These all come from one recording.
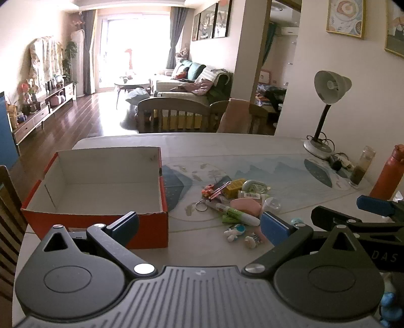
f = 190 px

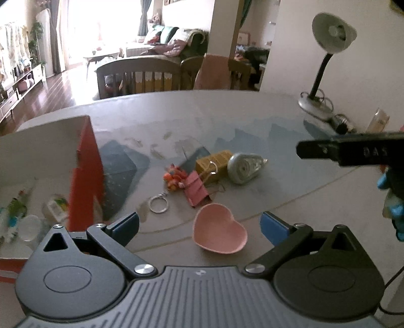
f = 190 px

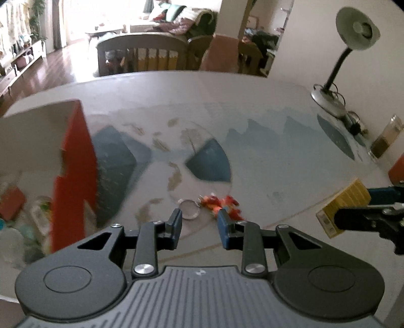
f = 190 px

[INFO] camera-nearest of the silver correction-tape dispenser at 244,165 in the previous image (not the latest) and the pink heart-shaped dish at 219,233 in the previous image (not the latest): the pink heart-shaped dish
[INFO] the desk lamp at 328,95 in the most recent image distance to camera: 59 centimeters
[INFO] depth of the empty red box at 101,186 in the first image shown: 46 centimeters
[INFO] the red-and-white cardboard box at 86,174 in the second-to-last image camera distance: 20 centimeters
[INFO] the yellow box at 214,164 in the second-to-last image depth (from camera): 31 centimeters
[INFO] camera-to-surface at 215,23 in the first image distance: 240 centimeters
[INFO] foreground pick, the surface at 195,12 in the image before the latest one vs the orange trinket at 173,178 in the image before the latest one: the orange trinket at 173,178 in the image before the latest one
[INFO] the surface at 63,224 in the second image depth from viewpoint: 18 centimeters
